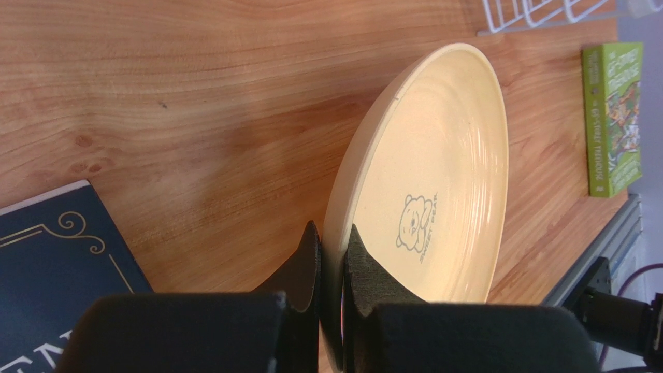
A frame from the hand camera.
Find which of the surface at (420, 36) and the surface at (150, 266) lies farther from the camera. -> surface at (420, 36)
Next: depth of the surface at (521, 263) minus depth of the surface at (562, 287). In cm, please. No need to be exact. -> -6
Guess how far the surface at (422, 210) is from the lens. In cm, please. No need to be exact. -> 20
